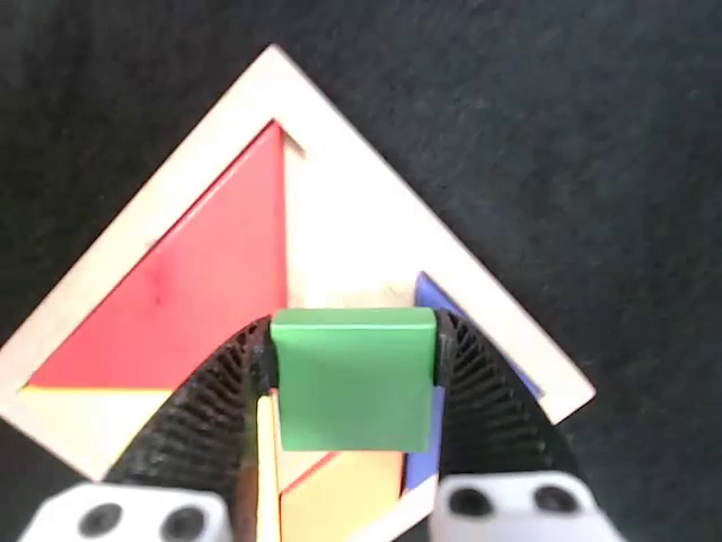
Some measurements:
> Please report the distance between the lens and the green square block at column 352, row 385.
The depth is 12.5 cm.
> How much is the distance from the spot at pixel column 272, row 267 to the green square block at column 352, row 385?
Close to 3.6 cm.
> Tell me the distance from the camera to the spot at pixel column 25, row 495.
About 15.8 cm.
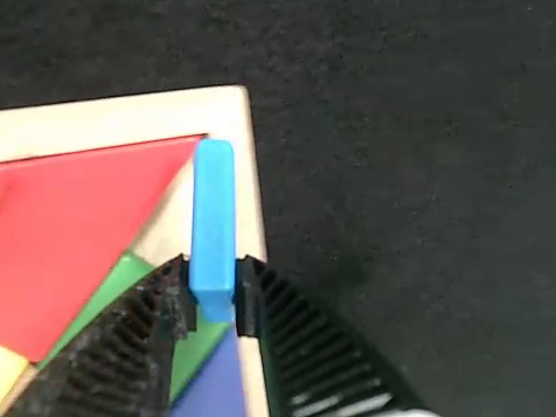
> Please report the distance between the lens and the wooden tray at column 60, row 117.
The depth is 12.4 cm.
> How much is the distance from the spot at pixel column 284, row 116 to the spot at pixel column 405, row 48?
Close to 4.7 cm.
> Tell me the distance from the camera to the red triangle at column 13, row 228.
About 12.3 cm.
